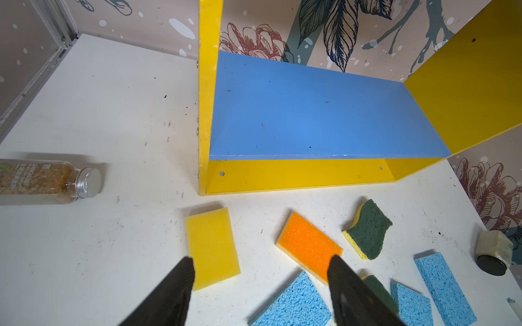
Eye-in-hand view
(1) If the arm slides the yellow foam sponge block near (213, 253) to the right in the image, does that move it away from or toward the brownish bottle near (47, 179)?
Solution: Away from.
(2) Sweeping a sheet leftward across the whole view, which ends up covered first: the brownish bottle near (47, 179) or the yellow foam sponge block near (213, 253)?
Solution: The yellow foam sponge block.
